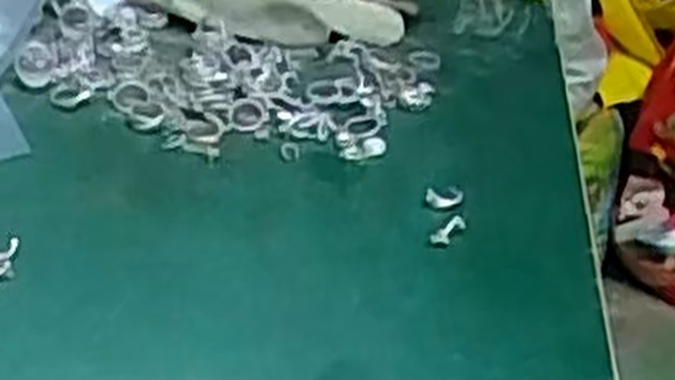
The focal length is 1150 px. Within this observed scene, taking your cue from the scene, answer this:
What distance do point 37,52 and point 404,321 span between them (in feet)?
0.952

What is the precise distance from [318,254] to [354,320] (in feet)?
0.148

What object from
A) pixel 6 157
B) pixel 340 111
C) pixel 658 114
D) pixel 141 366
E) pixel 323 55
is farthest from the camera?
pixel 658 114

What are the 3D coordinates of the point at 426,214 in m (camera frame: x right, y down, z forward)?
(0.044, 0.012, 0.575)

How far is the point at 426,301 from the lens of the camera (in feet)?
1.703

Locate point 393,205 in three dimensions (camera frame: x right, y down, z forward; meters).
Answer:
(0.028, 0.008, 0.582)

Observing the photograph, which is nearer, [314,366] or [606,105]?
[314,366]

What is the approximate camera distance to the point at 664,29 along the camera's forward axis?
1879mm

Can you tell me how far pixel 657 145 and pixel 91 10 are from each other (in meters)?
1.217

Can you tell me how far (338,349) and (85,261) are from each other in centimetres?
12.6

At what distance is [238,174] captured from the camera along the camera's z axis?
1.953 feet

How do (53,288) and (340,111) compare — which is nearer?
(53,288)

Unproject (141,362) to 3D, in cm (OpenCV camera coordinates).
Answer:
(-8.0, 7.0, 46.5)

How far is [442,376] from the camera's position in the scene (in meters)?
0.475

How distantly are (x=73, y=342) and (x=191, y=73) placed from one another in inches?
9.52

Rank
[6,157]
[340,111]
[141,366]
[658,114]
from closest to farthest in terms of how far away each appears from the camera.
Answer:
1. [141,366]
2. [6,157]
3. [340,111]
4. [658,114]

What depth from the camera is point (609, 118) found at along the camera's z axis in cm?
182.9

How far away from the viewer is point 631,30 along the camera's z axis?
185.9cm

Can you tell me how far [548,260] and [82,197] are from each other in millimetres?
231

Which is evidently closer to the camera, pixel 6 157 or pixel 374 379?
pixel 374 379

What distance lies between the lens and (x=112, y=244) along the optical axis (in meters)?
0.535

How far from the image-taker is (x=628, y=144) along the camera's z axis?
6.058 feet

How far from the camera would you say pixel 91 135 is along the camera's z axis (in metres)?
0.614
